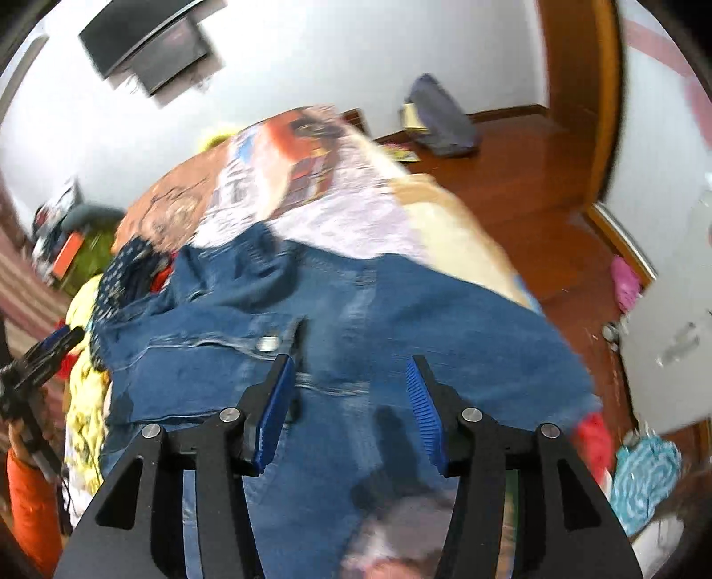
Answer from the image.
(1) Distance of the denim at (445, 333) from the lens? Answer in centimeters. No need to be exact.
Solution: 21 cm
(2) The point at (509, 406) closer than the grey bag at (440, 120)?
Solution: Yes
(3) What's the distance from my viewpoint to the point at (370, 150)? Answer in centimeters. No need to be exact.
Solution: 55 cm
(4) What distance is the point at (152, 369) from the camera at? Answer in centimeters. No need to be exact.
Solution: 25 cm
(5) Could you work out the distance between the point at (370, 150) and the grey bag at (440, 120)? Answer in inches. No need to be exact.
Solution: 35 in
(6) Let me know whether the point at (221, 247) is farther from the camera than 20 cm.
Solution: Yes
